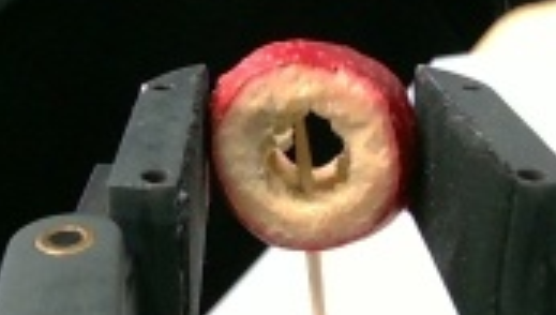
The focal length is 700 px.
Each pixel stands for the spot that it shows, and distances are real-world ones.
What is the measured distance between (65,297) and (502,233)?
0.047 m

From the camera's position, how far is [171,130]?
0.290ft

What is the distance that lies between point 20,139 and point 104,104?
0.548 feet

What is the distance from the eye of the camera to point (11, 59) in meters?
1.252

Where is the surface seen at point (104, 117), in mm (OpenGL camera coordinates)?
(-335, 79, -1335)

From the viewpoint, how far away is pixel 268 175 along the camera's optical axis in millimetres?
112

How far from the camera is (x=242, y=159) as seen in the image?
10.9 centimetres

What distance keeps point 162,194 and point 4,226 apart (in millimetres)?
1294

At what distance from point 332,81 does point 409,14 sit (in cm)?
158.4

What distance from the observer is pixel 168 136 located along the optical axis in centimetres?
8.7

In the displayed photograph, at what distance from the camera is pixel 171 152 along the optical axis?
83mm

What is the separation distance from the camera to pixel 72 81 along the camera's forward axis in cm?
130.4

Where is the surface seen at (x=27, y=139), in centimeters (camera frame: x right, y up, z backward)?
(-46.3, 3.4, -127.6)

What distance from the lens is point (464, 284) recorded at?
90 millimetres

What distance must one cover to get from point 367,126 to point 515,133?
0.026 metres

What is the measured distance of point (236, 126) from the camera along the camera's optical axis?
0.108 meters

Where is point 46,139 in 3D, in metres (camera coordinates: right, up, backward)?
(-0.432, 0.034, -1.292)
